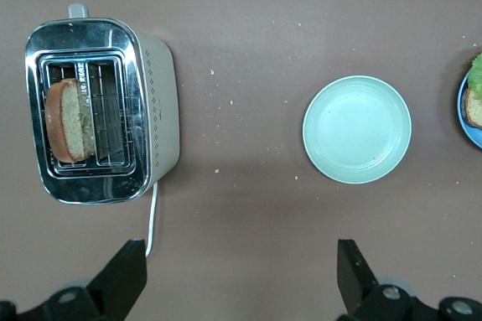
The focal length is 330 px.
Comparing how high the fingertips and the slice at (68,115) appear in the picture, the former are lower.
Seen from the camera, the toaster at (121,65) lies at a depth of 414 millimeters.
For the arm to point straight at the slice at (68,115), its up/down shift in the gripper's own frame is 52 millimeters up.
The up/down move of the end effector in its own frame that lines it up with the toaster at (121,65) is 113 millimeters up.
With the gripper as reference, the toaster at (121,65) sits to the left.
